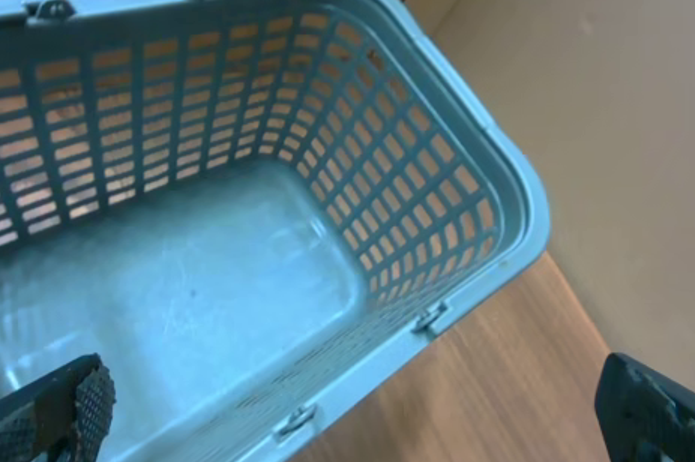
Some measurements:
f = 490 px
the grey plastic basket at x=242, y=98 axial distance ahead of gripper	16.0 inches
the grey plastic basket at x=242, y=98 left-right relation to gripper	Left
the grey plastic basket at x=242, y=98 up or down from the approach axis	Down
